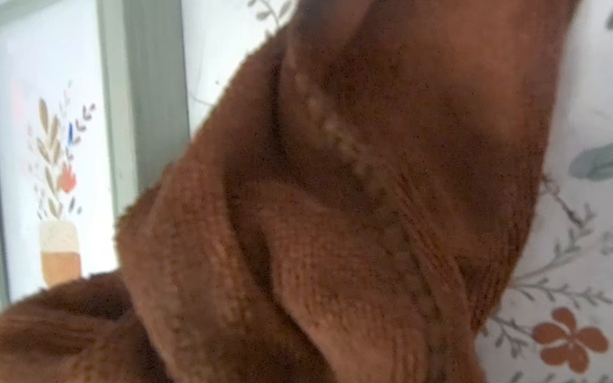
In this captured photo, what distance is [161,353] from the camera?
84 mm

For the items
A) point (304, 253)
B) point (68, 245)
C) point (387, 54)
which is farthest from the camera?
point (68, 245)

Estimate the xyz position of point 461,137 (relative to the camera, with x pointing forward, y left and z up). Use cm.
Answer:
(9.2, -3.6, 1.2)

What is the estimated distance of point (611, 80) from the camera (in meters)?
0.080

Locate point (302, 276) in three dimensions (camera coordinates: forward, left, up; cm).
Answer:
(7.8, 0.0, -1.5)

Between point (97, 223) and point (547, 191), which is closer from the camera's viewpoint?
point (547, 191)

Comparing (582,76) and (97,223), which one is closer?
(582,76)

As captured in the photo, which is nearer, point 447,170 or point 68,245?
point 447,170

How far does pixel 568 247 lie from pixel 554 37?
0.139 ft

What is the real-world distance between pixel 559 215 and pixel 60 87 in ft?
0.621

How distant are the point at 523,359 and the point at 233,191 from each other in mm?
76

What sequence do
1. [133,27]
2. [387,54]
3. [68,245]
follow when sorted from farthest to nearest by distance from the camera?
[68,245]
[133,27]
[387,54]

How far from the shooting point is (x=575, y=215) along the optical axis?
0.273 feet

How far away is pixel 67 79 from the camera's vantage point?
0.186 metres

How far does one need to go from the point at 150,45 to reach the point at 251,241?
0.094 metres

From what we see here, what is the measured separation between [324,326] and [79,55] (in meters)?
0.155

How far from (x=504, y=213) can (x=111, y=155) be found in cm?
12.8

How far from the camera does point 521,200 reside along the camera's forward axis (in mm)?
87

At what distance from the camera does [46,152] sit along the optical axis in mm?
196

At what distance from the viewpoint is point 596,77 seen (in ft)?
0.268

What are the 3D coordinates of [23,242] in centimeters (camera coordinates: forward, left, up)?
(20.8, 12.5, -2.3)

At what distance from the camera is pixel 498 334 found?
0.303 feet

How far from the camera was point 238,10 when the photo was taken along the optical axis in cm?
14.3
